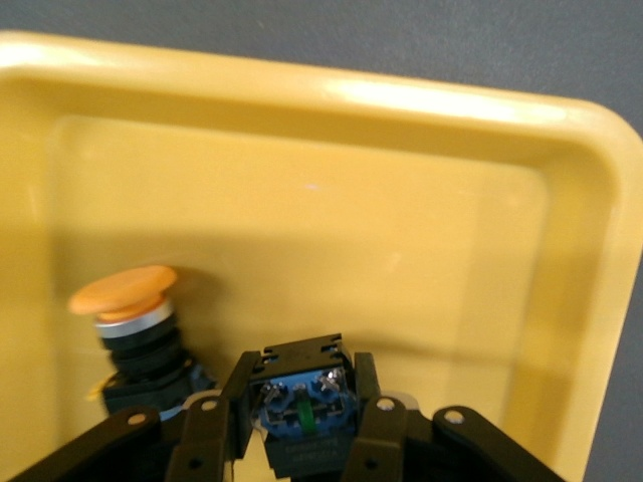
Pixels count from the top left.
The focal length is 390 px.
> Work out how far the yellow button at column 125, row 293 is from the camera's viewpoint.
14.7 centimetres
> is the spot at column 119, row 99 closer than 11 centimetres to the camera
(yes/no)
no
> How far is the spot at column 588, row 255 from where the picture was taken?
15.7 centimetres
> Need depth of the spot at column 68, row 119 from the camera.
16.0 centimetres
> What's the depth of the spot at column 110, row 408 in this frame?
15.2 centimetres
